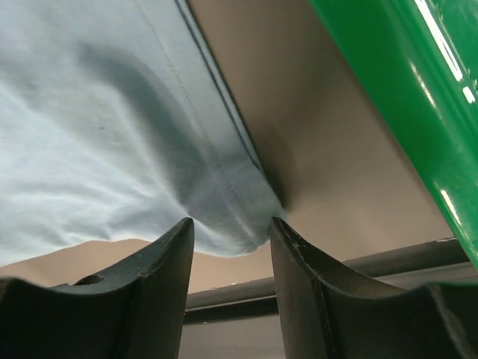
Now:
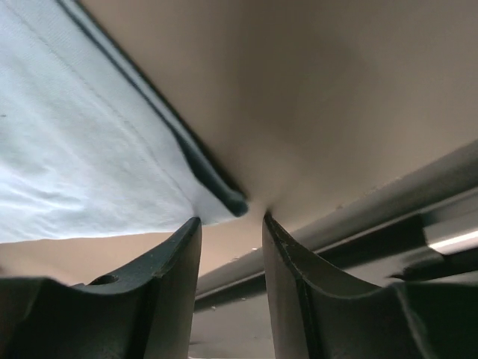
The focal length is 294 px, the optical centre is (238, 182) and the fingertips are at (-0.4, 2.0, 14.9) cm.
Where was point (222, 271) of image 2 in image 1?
[213, 293]
